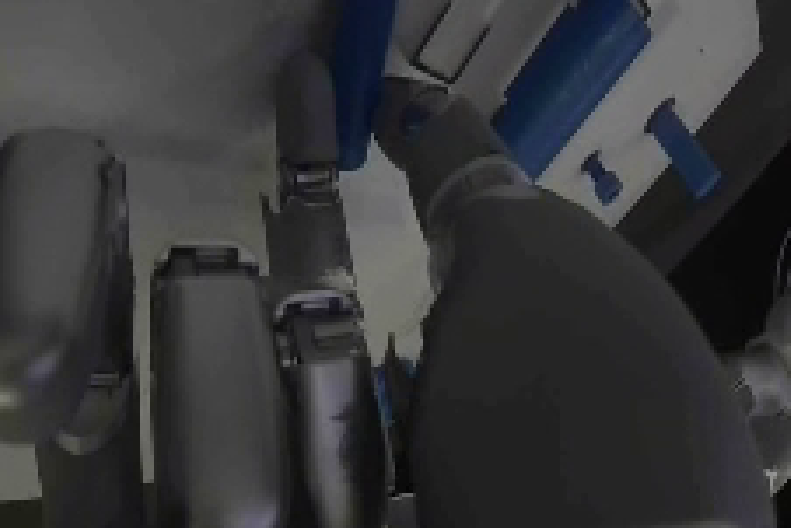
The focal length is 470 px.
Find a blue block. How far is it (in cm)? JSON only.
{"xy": [565, 75], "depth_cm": 13.4}
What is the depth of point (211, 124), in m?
0.122
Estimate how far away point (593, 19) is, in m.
0.126
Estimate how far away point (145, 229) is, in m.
0.132
